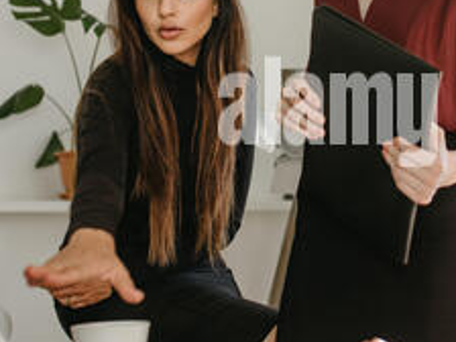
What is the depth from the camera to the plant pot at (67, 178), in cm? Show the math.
Edges: (65, 150), (67, 200)
Real span parallel to the image plane ≈ 16.1 cm
Apparent span = √((67 - 65)² + (200 - 150)²) = 50 px
Focal length ≈ 760 px
Distance from the camera = focal length · real span / apparent span = 760 · 16.1 / 50 = 244.7 cm
